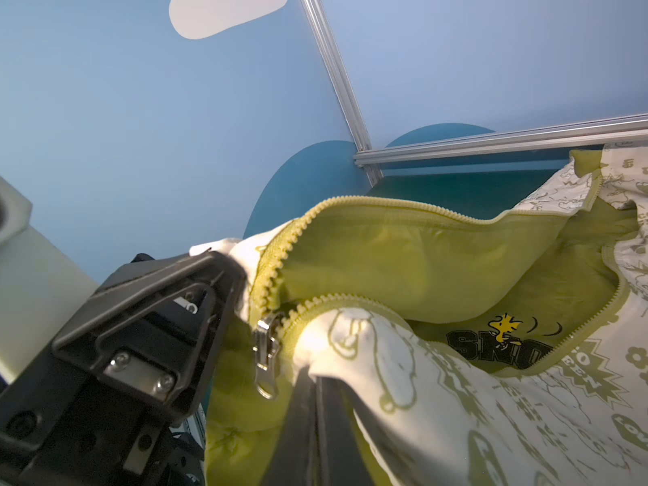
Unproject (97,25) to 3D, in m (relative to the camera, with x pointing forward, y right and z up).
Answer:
(0.442, -0.409, 0.367)

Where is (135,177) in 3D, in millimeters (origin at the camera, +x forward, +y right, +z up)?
(515, -378, 122)

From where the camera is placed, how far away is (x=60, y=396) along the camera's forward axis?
0.100 meters

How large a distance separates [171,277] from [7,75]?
0.592 m

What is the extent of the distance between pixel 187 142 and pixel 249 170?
0.149m

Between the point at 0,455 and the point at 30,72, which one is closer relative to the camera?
the point at 0,455

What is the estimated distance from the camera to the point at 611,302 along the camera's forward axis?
0.292 m

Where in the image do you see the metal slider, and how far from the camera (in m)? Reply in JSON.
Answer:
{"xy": [267, 332], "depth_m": 0.103}

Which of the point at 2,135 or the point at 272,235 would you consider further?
the point at 2,135

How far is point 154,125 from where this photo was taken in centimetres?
52.0

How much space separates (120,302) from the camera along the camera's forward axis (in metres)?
0.104

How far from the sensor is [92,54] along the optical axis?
1.460ft

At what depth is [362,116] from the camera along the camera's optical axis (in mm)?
801

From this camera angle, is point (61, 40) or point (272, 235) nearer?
point (272, 235)

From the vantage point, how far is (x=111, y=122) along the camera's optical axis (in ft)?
1.566

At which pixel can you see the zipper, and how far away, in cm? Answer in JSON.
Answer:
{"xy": [266, 278], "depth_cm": 10.3}

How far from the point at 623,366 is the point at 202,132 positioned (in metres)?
0.696

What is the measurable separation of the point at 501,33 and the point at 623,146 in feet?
0.855

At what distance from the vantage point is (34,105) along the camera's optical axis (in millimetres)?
414
